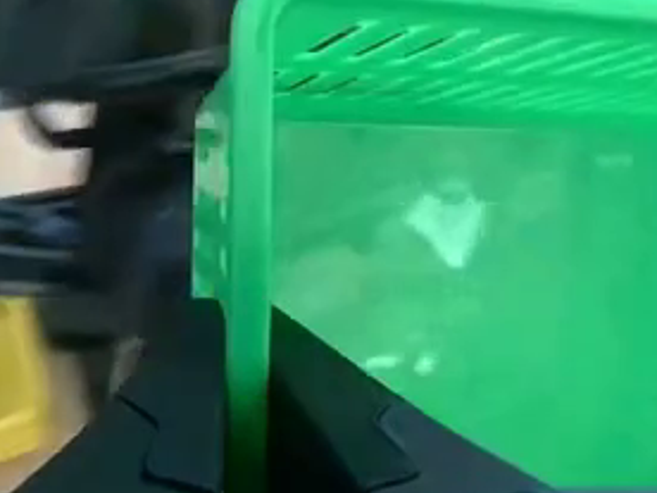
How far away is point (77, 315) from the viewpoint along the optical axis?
26.1 cm

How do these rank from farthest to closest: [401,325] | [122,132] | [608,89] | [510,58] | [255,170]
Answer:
[122,132], [401,325], [608,89], [510,58], [255,170]

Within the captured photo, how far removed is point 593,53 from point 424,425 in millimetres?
81

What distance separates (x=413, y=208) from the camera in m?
0.19

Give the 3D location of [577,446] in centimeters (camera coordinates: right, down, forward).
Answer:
(6.0, 5.0, 21.1)

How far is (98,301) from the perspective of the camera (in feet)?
0.85

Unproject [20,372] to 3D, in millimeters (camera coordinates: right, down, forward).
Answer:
(-179, 74, 428)

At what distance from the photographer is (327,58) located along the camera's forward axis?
0.411ft

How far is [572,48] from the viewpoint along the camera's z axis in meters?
0.13

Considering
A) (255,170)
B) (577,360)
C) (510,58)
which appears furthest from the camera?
(577,360)

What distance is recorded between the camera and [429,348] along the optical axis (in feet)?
0.63

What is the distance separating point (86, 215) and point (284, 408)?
0.20 meters

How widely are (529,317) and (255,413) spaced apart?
0.13 metres

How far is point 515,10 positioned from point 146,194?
17.8 centimetres

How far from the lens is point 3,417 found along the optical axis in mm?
409

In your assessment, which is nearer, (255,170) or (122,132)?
(255,170)

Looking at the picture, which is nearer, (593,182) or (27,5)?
(27,5)

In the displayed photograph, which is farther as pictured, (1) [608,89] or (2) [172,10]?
(2) [172,10]

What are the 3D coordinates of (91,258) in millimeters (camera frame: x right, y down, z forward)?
(-83, 4, 261)

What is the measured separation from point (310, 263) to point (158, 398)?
0.11m

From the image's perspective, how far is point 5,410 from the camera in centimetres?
41.5

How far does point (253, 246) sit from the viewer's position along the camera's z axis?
3.32 inches

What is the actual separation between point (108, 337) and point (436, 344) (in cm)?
12.5
